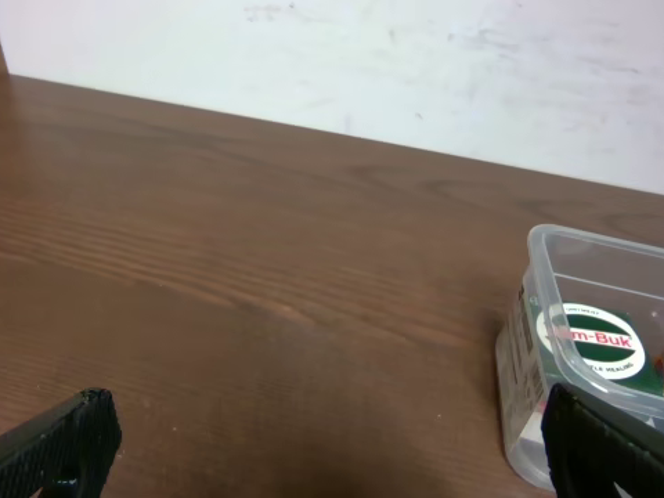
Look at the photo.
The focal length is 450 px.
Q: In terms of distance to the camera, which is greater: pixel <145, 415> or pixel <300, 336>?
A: pixel <300, 336>
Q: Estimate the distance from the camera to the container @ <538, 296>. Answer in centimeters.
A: 23.9 cm
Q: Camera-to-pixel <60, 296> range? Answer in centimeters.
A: 31.8 cm
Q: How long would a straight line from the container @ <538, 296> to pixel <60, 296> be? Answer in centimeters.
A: 31.6 cm
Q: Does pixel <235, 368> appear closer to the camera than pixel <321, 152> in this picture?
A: yes
